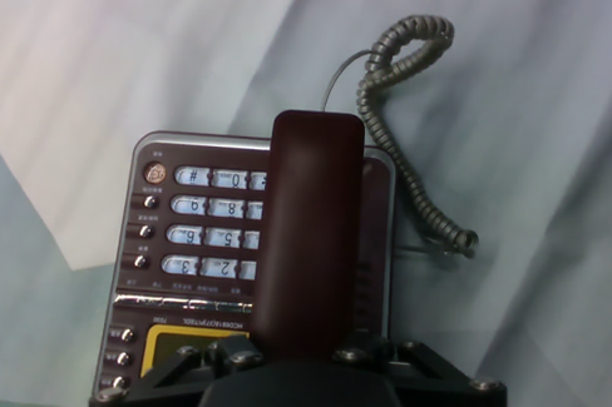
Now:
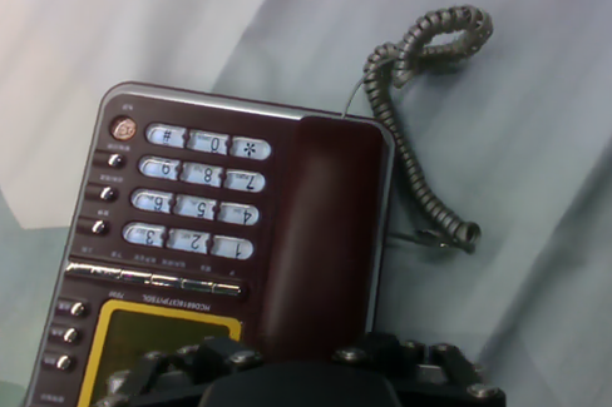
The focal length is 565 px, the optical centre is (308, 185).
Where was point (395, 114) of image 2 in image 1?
[392, 136]
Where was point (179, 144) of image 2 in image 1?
[205, 183]
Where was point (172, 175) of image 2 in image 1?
[200, 211]
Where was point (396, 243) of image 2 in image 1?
[405, 254]
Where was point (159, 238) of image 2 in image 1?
[193, 267]
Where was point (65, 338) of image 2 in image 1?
[119, 362]
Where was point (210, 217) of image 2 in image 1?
[236, 245]
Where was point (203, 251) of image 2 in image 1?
[232, 275]
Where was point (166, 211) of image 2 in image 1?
[197, 242]
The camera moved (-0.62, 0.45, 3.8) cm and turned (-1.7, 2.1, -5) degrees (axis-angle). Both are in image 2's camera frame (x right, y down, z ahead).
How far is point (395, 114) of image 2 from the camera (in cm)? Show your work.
Same point in image 1: (392, 136)
Lens distortion: small
Corrected for the turn = (392, 136) rotated by (1.7, -2.1, 5) degrees = (376, 126)
Parallax in x = 376 − 395 = -19 px
Pixels from centre = 376 − 308 = 68 px
Depth = (focal length × move right − pixels from centre × move ahead) ÷ parallax = (565 × (-0.62) − 68 × 3.8) ÷ (-19) = (-350.3 − 258.4) ÷ (-19) = -608.7 ÷ (-19) = 32.0 cm
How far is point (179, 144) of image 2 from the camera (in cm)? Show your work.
Same point in image 1: (205, 183)
Lens distortion: small
Corrected for the turn = (205, 183) rotated by (1.7, -2.1, 5) degrees = (185, 156)
Parallax in y = 156 − 144 = 12 px
Pixels from centre = 156 − 185 = -29 px
Depth = (focal length × move down − pixels from centre × move ahead) ÷ parallax = (565 × 0.45 − (-29) × 3.8) ÷ 12 = (254.25 − (-110.2)) ÷ 12 = 364.45 ÷ 12 = 30.4 cm
